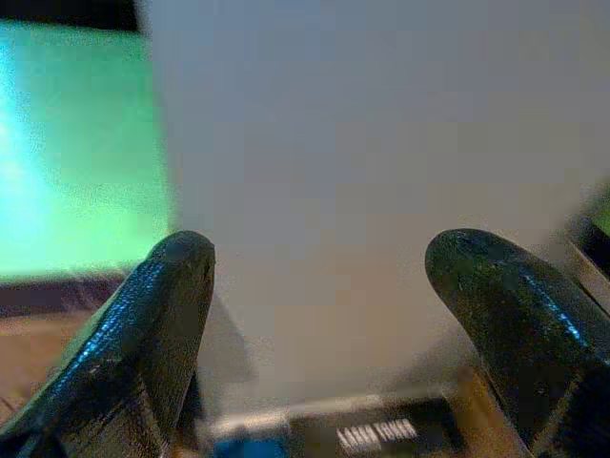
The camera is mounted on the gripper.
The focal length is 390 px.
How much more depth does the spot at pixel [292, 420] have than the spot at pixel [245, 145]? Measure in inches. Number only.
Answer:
15.2
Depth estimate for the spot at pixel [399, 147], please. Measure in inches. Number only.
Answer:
12.7
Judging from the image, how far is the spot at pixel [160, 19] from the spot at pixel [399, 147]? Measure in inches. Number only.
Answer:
7.9
